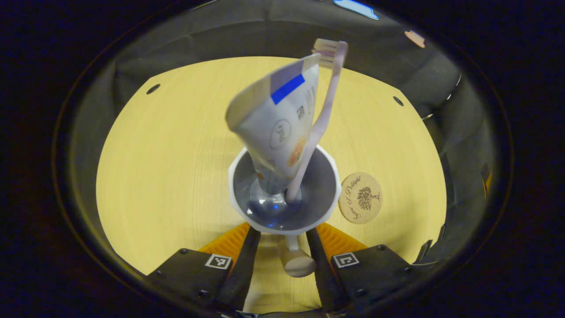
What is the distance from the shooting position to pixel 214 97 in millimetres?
259

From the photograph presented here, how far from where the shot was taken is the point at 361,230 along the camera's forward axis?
7.63 inches

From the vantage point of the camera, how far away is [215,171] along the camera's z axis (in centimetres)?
20.2

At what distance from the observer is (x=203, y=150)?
0.21 m

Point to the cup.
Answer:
(284, 194)

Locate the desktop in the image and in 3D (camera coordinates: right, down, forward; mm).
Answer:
[176,154], at (-189, -18, 202)

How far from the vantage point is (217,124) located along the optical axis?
0.23m

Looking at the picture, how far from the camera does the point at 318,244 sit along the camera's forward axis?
0.09 metres

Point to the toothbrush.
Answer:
(320,119)

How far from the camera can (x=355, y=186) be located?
221 mm

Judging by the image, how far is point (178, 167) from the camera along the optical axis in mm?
195

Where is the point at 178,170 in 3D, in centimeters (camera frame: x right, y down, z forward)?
(-17.7, 1.4, 19.3)

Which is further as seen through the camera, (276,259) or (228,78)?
(228,78)

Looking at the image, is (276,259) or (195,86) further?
(195,86)

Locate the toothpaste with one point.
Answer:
[278, 119]

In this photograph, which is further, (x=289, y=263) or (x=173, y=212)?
(x=173, y=212)

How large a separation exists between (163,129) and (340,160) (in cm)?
36.9

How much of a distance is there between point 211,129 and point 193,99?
0.431 ft

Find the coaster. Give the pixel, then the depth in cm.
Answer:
(360,198), 21.3 cm

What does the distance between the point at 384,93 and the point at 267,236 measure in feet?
2.09

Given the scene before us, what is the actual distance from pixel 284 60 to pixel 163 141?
0.45 metres

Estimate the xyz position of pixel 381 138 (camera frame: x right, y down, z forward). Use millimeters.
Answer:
(238, -70, 275)
